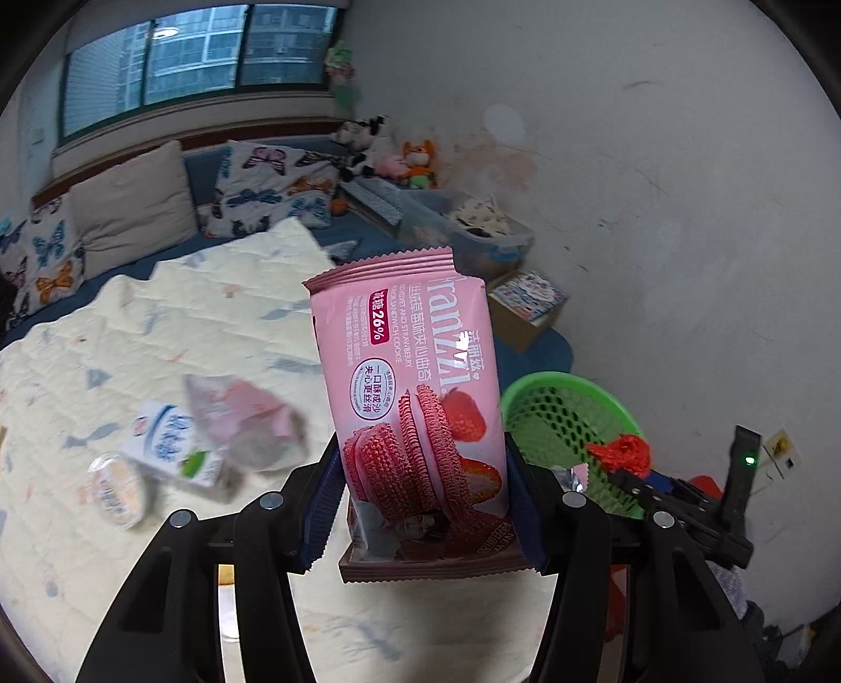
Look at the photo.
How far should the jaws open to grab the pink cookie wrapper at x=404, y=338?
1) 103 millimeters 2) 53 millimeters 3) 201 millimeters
2
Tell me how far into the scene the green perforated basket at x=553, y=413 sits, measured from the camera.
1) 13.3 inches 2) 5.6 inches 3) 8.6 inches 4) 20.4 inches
4
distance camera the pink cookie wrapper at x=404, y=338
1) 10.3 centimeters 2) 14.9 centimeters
1
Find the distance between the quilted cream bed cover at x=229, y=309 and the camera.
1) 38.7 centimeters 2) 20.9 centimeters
1
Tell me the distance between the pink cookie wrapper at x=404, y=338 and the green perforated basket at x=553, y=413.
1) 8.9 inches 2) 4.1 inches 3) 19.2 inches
3
